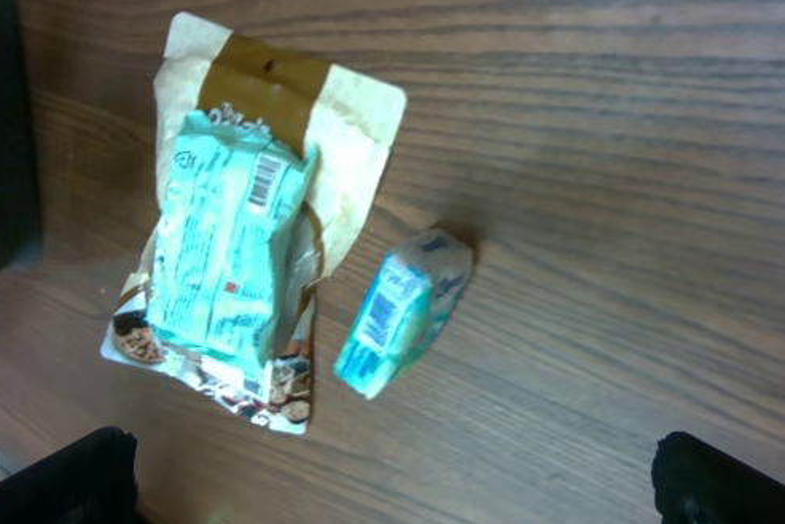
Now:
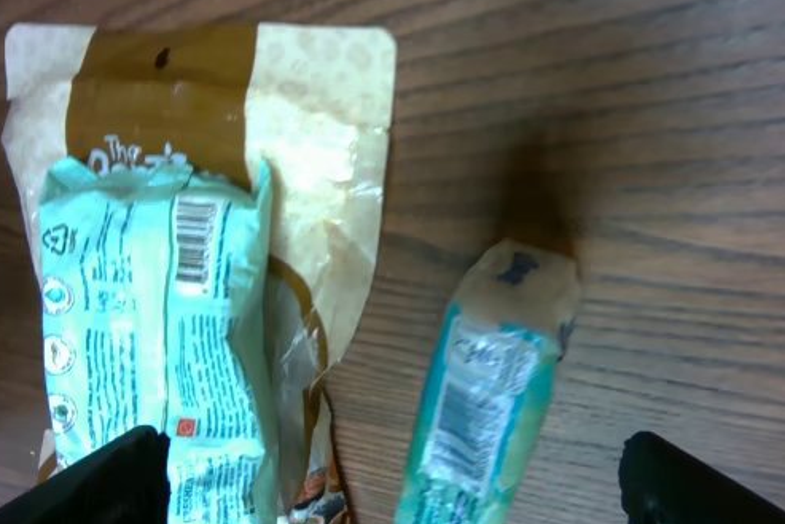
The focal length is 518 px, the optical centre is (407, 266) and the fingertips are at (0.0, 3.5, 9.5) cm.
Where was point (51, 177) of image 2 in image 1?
[187, 120]
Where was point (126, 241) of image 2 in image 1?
[224, 171]
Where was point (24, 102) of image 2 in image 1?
[175, 64]
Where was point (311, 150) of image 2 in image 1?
[344, 146]
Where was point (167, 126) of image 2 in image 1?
[263, 108]
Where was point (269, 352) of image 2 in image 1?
[289, 257]
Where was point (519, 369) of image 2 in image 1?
[412, 290]
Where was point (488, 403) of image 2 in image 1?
[394, 304]
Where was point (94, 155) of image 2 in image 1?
[213, 111]
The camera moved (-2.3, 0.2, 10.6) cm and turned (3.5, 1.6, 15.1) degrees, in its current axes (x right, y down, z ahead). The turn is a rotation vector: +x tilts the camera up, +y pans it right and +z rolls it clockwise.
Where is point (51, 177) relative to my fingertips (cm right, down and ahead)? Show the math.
Match in image 1: (187, 120)
Lens distortion: small
Without the rotation = (187, 120) rotated by (-3.5, -1.6, -15.1) degrees = (146, 215)
Disparity in x = 146 - 51 = 95 px
Pixels from centre = 146 - 407 = -261 px
Depth = (focal length * move right - pixels from centre * move ahead) / disparity = (518 * (-2.3) - (-261) * 10.6) / 95 = (-1191.4 - (-2766.6)) / 95 = 1575.2 / 95 = 16.6 cm
Right of the camera: about -11.6 cm
Down from the camera: about -2.9 cm
From the fingertips = (right, down, depth) - fingertips = (-11.6, -2.9, 16.6) - (0.0, 3.5, 9.5) = (-11.6, -6.4, 7.1) cm
Between the fingers? no
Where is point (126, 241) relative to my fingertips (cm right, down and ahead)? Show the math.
Match in image 1: (224, 171)
Lens distortion: small
Without the rotation = (224, 171) rotated by (-3.5, -1.6, -15.1) degrees = (194, 255)
Disparity in x = 194 - 126 = 68 px
Pixels from centre = 194 - 407 = -213 px
Depth = (focal length * move right - pixels from centre * move ahead) / disparity = (518 * (-2.3) - (-213) * 10.6) / 68 = (-1191.4 - (-2257.8)) / 68 = 1066.4 / 68 = 15.7 cm
Right of the camera = (x - centre x) * depth / focal length = (126 - 407) * 15.7 / 518 = -8.5 cm
Down from the camera = (y - centre y) * depth / focal length = (241 - 266) * 15.7 / 518 = -0.8 cm
From the fingertips = (right, down, depth) - fingertips = (-8.5, -0.8, 15.7) - (0.0, 3.5, 9.5) = (-8.5, -4.3, 6.2) cm
Between the fingers? no
